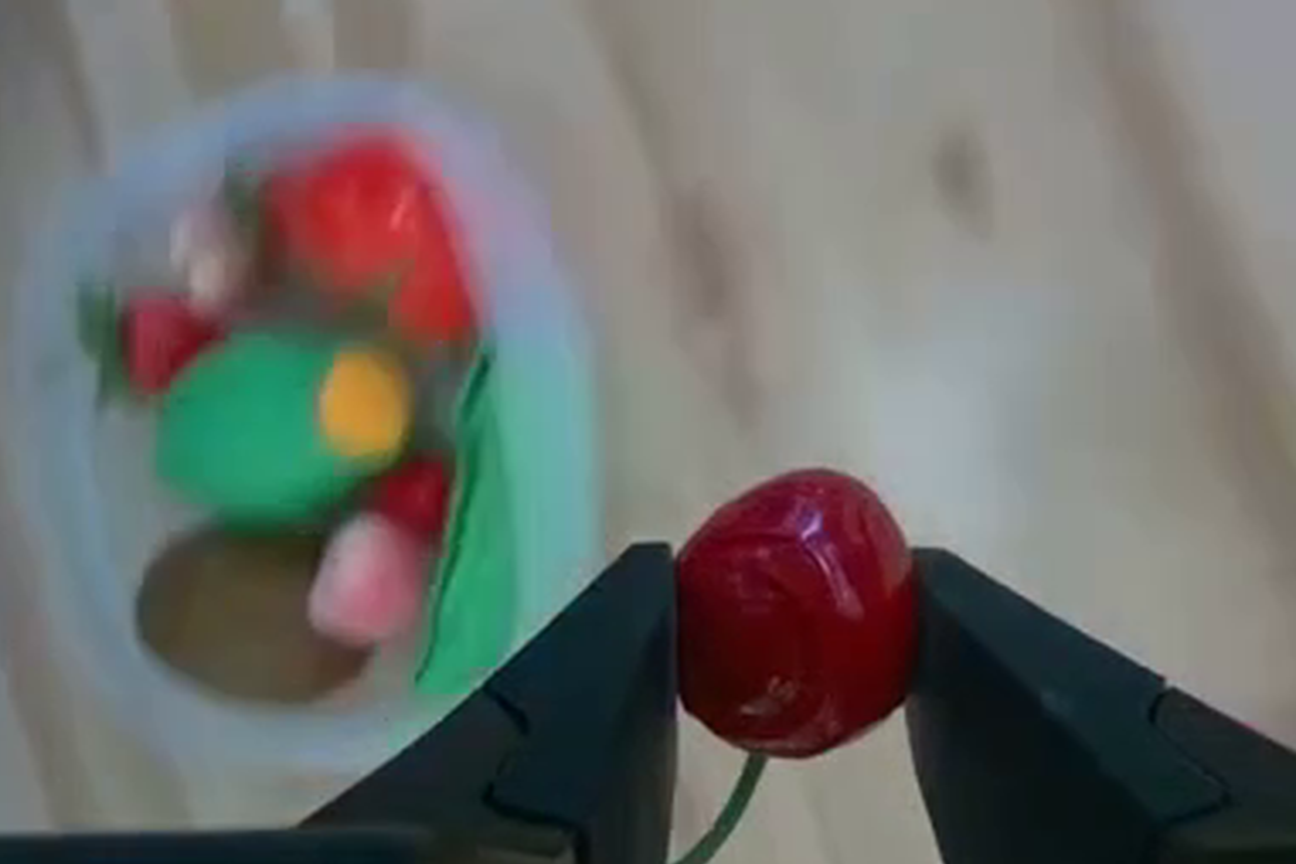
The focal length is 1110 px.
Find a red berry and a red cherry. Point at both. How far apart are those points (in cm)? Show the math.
Red berry: at (409, 494), depth ≈ 27.9 cm
Red cherry: at (794, 566), depth ≈ 9.5 cm
Gap in the image plane ≈ 8.3 cm
Depth gap = 27.9 − 9.5 = 18.4 cm
Total distance = √(gap in the image plane² + depth gap²) = √(8.3² + 18.4²) = 20.2 cm
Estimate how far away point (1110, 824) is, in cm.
6.3
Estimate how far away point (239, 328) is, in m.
0.312
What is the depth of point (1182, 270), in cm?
24.0
